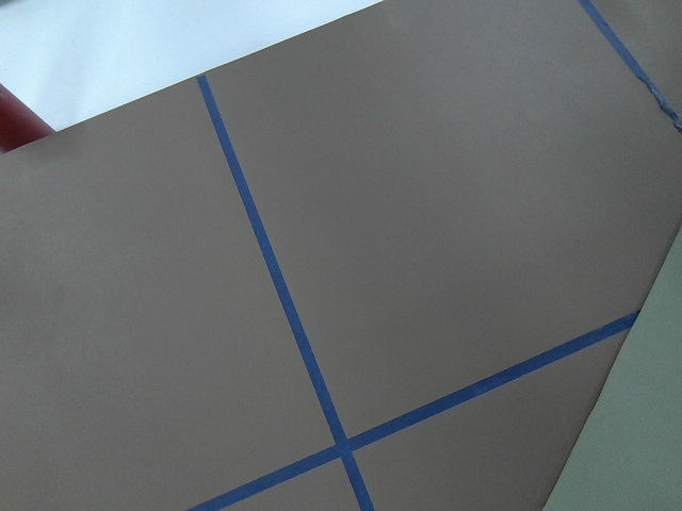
1. Please tell me the depth of point (582, 463) as seen from the camera. Use m.
Around 0.388 meters.
2. Please tell me the depth of point (49, 330) as seen from the camera. Use m.
It's about 0.458 meters away.
3. Distance between point (604, 248) and point (582, 463) please
Use m.
They're about 0.183 meters apart.
